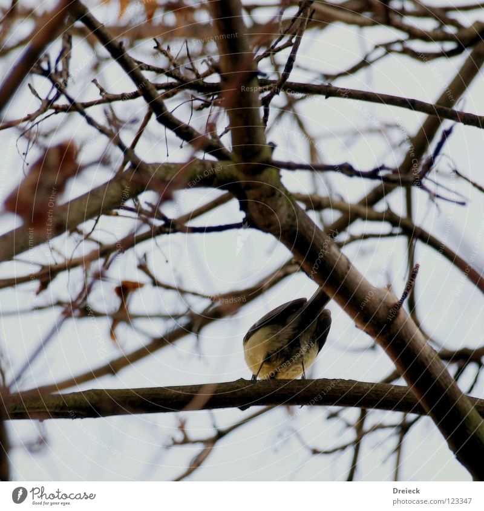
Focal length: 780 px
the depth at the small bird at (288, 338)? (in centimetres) 56.4 cm
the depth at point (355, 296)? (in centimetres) 48.4 cm
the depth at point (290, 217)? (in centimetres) 46.7 cm
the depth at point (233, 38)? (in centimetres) 40.6 cm
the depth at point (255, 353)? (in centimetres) 57.6 cm
